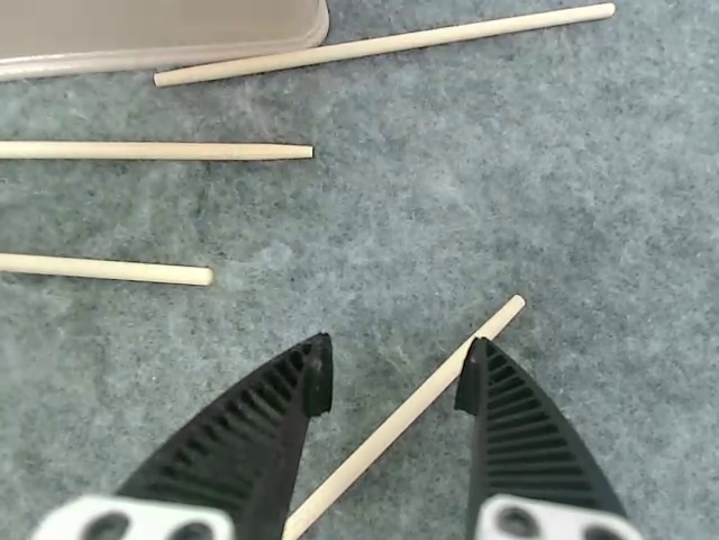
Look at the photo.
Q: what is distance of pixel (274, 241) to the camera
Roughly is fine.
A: 17 cm.
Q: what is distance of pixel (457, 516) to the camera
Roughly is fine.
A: 15 cm.
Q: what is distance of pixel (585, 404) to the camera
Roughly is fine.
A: 16 cm.
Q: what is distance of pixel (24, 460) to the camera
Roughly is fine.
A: 15 cm.
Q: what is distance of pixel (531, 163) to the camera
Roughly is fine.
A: 18 cm.
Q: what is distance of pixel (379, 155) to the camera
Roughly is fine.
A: 18 cm.
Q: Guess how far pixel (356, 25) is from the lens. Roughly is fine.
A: 19 cm.
